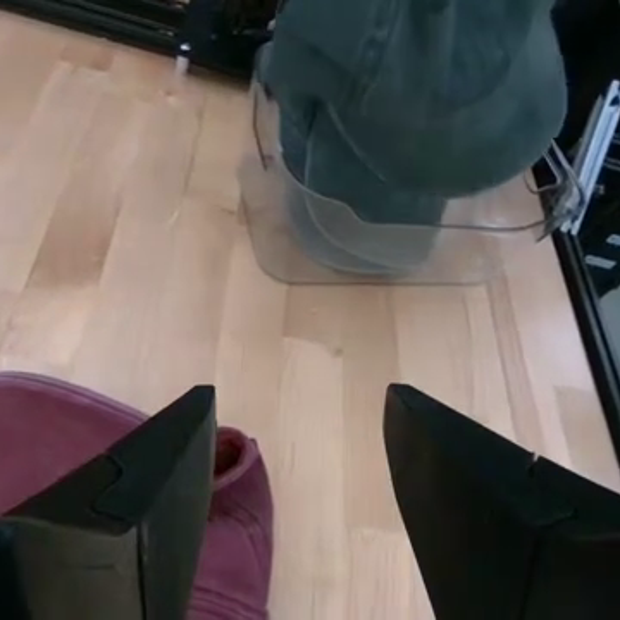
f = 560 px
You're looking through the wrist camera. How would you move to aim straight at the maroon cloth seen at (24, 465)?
138 millimetres left and 128 millimetres down.
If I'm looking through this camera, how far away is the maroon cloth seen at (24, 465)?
It's 309 millimetres away.
